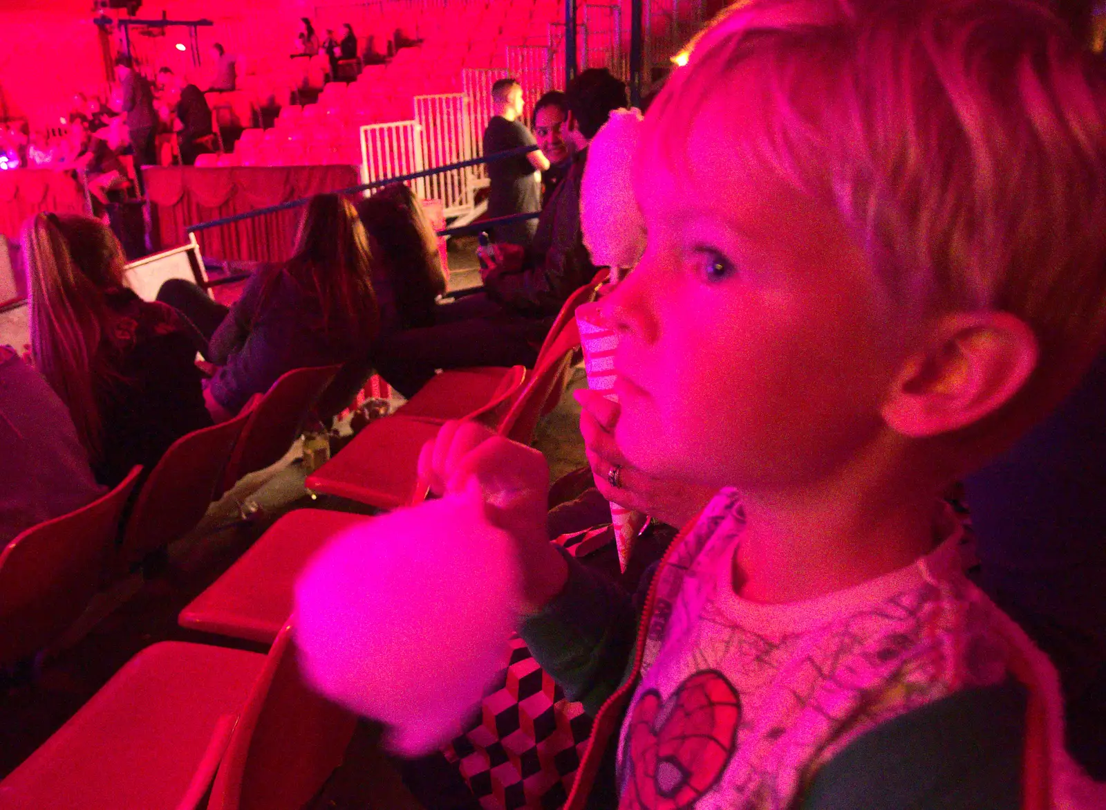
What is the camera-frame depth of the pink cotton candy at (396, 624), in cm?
53.6
